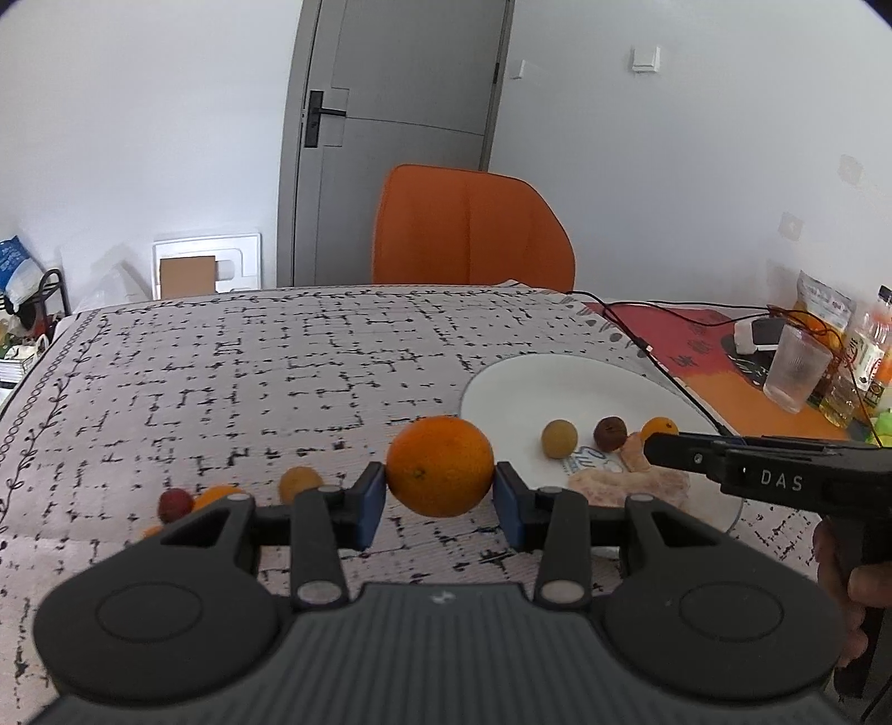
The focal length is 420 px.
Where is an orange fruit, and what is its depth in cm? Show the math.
Location: (440, 465)
Endpoints: (386, 466), (494, 466)
Apparent span = 494 - 386 = 108 px
Physical span ≈ 3.8 cm
Distance from the camera = focal length × physical span / apparent span = 420 × 3.8 / 108 = 14.8 cm
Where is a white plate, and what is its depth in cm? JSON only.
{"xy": [557, 390], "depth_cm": 32.4}
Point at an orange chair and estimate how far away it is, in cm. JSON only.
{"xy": [471, 225], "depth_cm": 83.3}
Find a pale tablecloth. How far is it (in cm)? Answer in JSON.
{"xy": [251, 380], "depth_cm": 30.5}
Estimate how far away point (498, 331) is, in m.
0.449
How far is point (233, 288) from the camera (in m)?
1.513
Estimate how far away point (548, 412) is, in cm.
31.0
